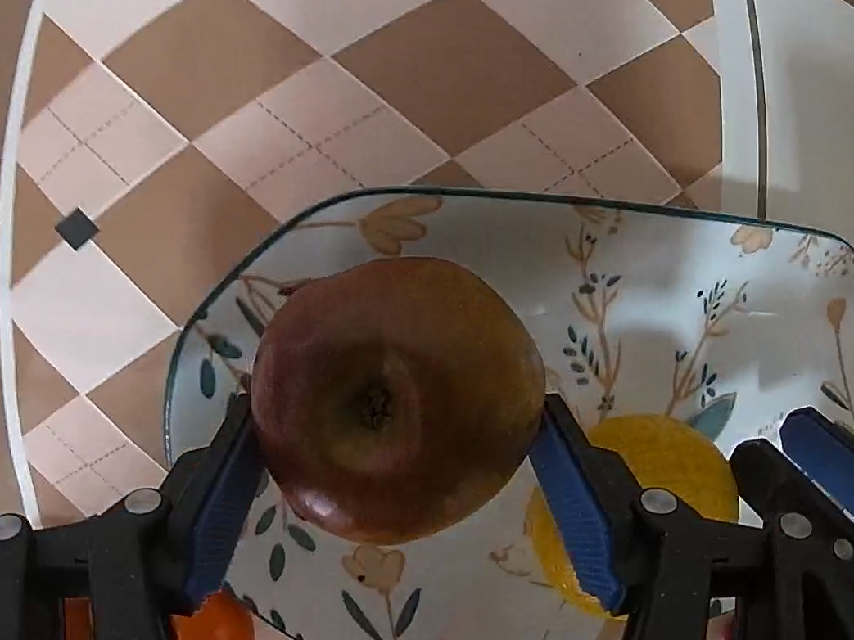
How far does the camera sit from the dark red apple at (397, 398)? (in m) Return JSON.
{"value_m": 0.087}
For my lab report, what is the width of the dark red apple at (397, 398)? (in m) Return JSON.
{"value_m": 0.059}
What distance is the checked brown-and-pink mat at (360, 42) from the camera at? (in m) Return JSON.
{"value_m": 0.147}
